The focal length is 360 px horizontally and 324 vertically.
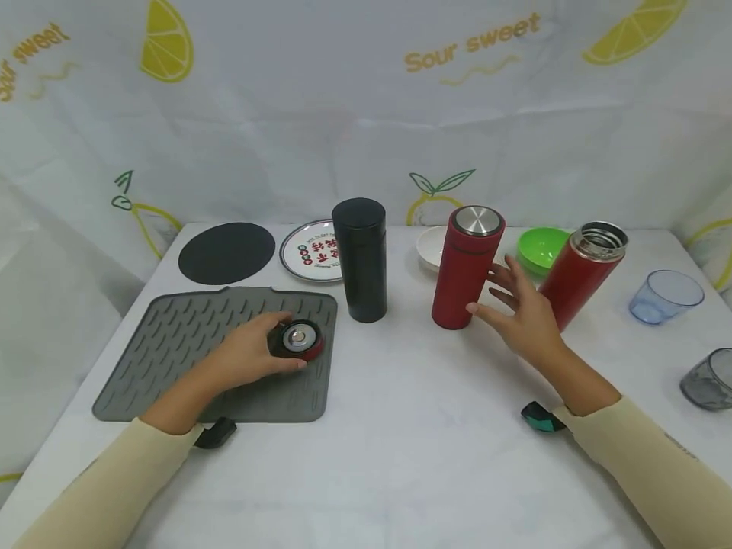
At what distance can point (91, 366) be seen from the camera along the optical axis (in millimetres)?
552

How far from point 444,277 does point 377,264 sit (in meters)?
0.095

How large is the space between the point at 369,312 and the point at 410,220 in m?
0.252

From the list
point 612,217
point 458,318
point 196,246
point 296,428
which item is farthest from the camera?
point 196,246

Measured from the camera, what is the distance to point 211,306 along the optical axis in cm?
61.1

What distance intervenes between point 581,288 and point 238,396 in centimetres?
48.3

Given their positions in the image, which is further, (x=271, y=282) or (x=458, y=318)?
(x=271, y=282)

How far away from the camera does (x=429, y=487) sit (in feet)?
1.370

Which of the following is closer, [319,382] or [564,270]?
[564,270]

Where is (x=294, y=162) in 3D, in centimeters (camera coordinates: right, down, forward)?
(-12.8, -22.3, 64.2)

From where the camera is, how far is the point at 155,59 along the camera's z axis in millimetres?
488

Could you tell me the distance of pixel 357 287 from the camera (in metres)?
0.517

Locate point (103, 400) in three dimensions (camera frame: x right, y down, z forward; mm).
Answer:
(-363, 193, 508)

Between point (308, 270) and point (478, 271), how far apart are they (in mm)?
319

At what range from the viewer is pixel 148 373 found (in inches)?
21.15

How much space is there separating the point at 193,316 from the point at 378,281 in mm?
322

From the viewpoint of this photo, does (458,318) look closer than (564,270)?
No

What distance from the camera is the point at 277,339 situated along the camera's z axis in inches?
20.99

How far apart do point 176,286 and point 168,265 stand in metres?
0.066

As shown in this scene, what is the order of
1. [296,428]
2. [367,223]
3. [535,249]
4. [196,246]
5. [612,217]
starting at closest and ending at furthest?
[367,223] < [296,428] < [535,249] < [612,217] < [196,246]

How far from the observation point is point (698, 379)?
442mm

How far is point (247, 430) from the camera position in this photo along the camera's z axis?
469 millimetres

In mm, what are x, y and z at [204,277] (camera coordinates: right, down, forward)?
(-420, 8, 944)
